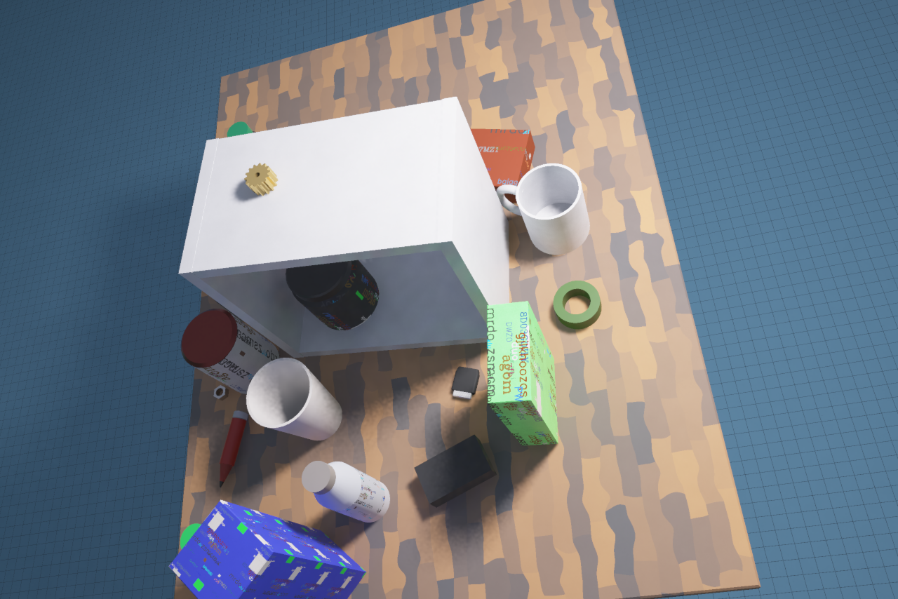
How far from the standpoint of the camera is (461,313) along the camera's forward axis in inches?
33.76

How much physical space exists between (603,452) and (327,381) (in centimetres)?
34.5

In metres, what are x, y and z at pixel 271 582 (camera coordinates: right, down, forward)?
(-0.153, 0.245, 0.621)

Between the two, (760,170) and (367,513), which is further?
(760,170)

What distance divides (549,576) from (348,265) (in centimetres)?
39.6

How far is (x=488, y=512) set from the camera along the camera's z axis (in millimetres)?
765

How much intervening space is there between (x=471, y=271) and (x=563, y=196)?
0.25m

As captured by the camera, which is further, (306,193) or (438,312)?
(438,312)

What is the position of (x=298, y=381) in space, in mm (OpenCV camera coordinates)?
(-175, 95, 837)

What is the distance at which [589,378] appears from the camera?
31.30 inches

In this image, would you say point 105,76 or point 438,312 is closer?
point 438,312

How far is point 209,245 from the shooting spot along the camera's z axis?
710 millimetres

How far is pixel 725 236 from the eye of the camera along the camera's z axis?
172.3 centimetres

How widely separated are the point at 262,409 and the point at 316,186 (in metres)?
0.27

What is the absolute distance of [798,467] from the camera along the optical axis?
4.823 ft

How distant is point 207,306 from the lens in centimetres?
99.0

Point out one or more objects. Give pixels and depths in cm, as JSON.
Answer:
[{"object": "nut", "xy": [219, 390], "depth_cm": 92.2}, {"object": "mug", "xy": [547, 200], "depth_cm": 88.9}]

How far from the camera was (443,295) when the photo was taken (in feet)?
2.87
